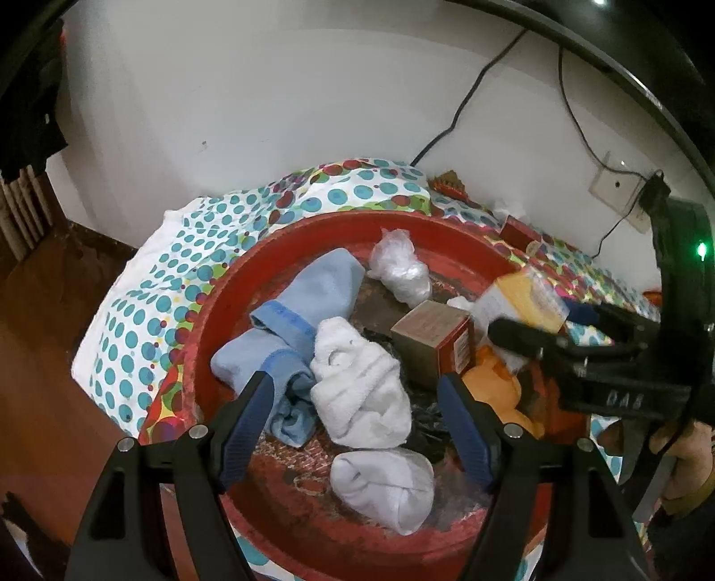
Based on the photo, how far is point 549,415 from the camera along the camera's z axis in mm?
193

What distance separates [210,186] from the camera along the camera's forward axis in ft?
1.81

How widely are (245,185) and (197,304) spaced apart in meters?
0.33

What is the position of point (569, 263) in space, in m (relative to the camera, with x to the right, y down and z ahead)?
(0.352, -0.067, 0.352)

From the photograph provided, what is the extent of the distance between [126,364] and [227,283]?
0.25 metres

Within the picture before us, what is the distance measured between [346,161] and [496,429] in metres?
0.39

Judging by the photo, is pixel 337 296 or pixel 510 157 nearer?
pixel 337 296

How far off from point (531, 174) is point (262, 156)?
1.593 ft

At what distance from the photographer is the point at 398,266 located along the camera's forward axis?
232mm

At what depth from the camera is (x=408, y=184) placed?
34.9 centimetres

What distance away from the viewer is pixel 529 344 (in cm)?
11.8

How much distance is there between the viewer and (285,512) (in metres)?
0.13

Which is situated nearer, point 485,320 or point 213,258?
point 485,320

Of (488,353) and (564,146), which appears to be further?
(564,146)

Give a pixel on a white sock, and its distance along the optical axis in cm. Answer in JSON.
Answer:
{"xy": [357, 389], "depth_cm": 13.1}

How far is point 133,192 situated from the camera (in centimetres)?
64.5

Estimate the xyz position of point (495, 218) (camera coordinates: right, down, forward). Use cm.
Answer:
(21.9, -13.3, 37.9)

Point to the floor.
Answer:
[40,322]

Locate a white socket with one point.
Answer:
(615, 190)

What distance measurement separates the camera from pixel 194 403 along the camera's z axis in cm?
13.2
